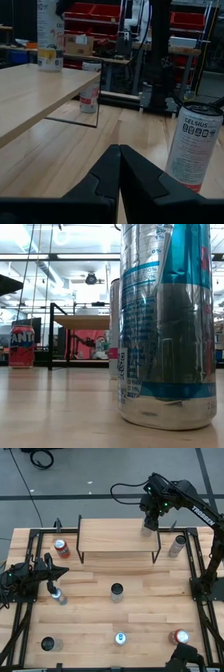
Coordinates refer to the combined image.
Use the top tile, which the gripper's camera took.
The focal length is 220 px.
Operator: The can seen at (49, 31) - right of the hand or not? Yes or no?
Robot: No
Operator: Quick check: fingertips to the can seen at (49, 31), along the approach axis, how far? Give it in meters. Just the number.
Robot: 0.404
